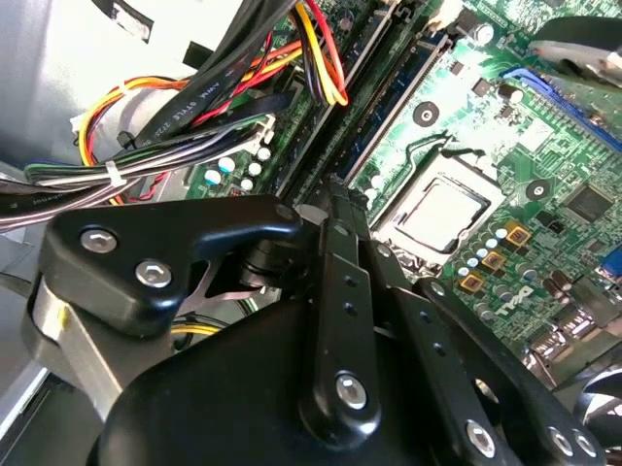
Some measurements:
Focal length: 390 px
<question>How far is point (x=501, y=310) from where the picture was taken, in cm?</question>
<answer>I'd estimate 23.9 cm.</answer>
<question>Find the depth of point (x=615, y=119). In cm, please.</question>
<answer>It's roughly 13.7 cm from the lens.</answer>
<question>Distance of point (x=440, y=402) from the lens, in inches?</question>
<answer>Approximately 2.7 in.</answer>
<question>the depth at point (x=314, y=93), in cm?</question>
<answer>Its depth is about 11.6 cm.</answer>
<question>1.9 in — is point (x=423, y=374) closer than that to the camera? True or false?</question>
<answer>false</answer>
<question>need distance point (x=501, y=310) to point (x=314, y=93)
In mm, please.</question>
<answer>Around 193 mm.</answer>
